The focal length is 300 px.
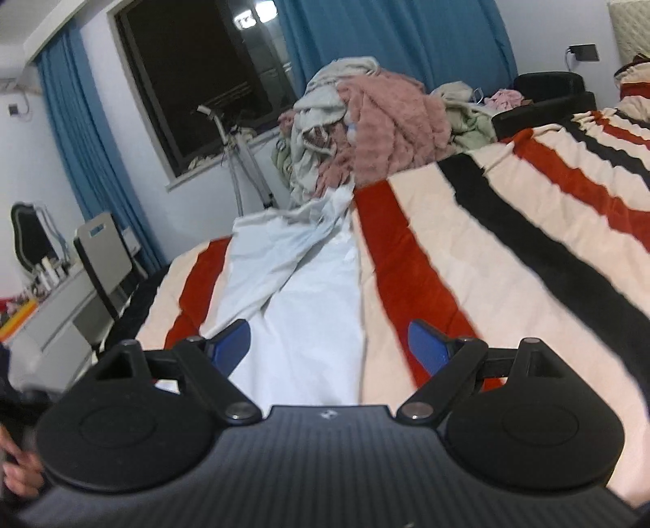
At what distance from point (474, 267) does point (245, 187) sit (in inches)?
58.65

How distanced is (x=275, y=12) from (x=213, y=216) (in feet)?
4.619

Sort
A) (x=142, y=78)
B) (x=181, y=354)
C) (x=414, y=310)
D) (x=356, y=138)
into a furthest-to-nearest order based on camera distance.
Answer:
(x=142, y=78)
(x=356, y=138)
(x=414, y=310)
(x=181, y=354)

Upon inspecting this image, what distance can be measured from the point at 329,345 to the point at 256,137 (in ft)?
5.191

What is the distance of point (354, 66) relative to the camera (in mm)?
1211

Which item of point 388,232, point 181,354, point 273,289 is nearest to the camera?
point 181,354

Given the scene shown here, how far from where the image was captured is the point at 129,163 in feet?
5.508

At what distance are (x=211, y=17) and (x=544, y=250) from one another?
2.158 metres

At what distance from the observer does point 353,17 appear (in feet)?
4.484

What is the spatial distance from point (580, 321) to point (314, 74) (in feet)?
5.548

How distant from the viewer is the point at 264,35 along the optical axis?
1.527 metres

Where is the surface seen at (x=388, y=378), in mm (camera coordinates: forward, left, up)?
(273, -58, -126)

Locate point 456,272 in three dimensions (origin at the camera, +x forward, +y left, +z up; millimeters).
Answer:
(379, -169, -30)

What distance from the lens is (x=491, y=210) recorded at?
1.534 ft

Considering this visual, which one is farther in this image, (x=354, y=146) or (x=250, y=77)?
(x=250, y=77)

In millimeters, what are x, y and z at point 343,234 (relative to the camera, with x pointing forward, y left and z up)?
(525, -24, 27)

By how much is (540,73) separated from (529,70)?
236 mm

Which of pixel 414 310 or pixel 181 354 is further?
pixel 414 310

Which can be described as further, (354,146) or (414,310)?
(354,146)

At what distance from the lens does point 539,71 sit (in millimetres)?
1256

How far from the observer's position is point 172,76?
1.564 metres

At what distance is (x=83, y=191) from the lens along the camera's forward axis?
5.114 feet

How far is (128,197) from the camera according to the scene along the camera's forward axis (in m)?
1.692
